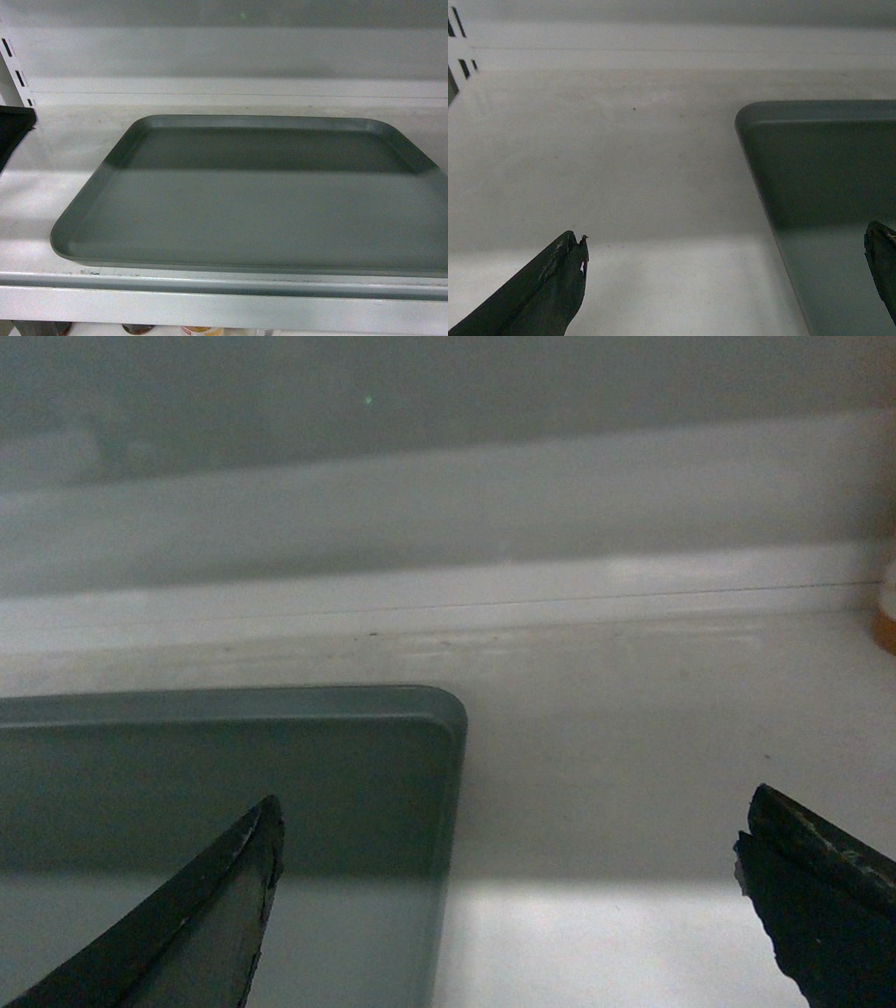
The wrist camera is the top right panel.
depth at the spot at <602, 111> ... 31 cm.
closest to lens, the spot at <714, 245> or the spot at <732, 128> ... The spot at <714, 245>.
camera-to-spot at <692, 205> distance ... 24 cm.
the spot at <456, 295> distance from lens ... 19 cm.
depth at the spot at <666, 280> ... 20 cm.
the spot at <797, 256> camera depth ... 20 cm.
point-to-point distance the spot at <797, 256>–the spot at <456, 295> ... 19 cm.
